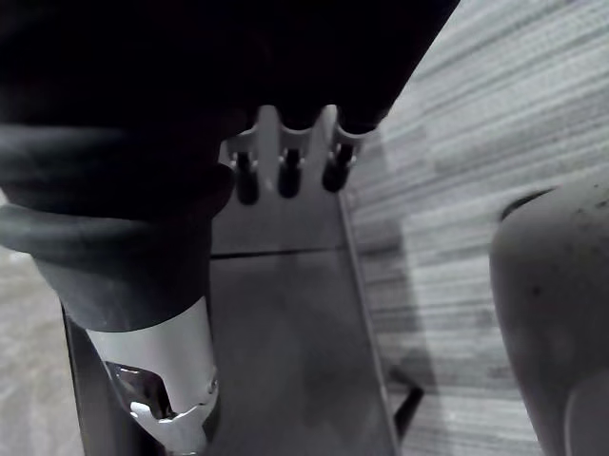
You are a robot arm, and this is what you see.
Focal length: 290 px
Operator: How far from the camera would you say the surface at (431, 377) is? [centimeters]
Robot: 61.0 cm.
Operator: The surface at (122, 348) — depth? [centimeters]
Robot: 6.8 cm.
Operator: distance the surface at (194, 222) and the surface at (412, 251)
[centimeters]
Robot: 62.1 cm.
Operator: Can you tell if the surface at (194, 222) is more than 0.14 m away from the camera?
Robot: No.
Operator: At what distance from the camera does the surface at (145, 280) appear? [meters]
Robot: 0.064 m.
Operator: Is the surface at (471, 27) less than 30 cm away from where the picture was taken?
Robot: No.
